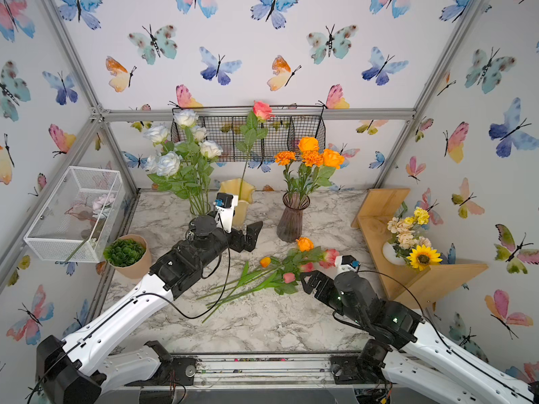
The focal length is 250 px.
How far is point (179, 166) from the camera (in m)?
0.78
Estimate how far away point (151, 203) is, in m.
1.18
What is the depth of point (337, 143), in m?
1.08
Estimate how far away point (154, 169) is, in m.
0.79
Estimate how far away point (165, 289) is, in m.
0.48
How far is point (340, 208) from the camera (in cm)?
116.7
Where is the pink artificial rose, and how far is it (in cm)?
(253, 128), 85.2 cm
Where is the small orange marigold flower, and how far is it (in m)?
(283, 158), 0.849 m
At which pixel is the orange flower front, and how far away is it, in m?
(310, 158), 0.819 m
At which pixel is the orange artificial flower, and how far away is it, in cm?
(332, 160), 81.4 cm
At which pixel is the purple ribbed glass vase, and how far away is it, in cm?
(289, 226), 99.7 cm
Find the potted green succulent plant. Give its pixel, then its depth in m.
(130, 255), 0.877 m
